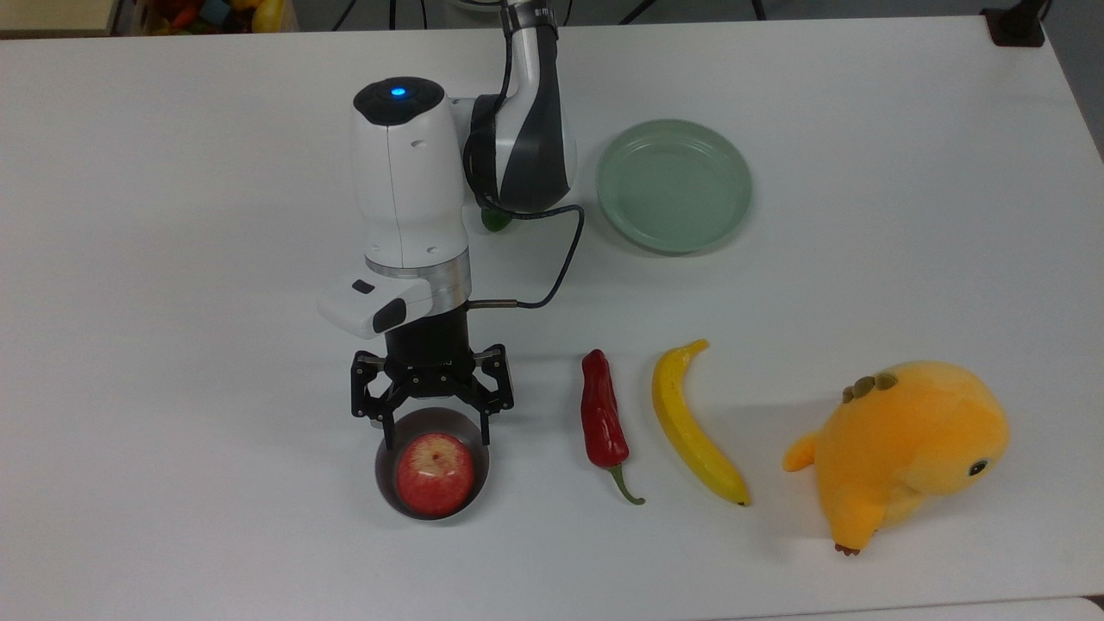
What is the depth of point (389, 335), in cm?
66.9
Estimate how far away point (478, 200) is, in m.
0.688
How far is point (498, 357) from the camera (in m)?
0.707
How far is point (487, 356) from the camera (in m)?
0.711
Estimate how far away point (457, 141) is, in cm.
60.2
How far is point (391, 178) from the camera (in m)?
0.576
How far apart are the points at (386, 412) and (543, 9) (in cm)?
38.8
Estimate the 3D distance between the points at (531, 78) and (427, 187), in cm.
14.7
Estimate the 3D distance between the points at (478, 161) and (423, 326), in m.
0.147
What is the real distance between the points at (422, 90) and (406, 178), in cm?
6.8
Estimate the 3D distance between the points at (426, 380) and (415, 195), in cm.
19.9
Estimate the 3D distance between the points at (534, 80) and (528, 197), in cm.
9.9
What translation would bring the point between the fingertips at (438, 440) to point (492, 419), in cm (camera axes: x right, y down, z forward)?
5.4, -2.3, -1.8
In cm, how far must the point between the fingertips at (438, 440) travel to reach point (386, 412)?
6.6
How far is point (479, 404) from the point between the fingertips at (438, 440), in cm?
6.8
